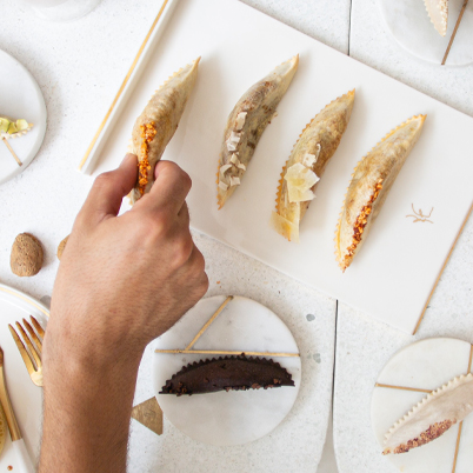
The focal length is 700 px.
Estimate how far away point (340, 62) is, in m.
0.602
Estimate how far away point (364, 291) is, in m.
0.592
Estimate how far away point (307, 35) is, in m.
0.603
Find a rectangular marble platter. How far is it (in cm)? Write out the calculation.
Position in the image: (315, 84)
Endpoints: (145, 47), (453, 246)
Span in pixels = sqrt((453 - 145)^2 + (246 - 47)^2) = 367 px
Physical span ≈ 31.5 cm
Distance = focal length * physical span / span in pixels = 700 * 31.5 / 367 = 60.1 cm
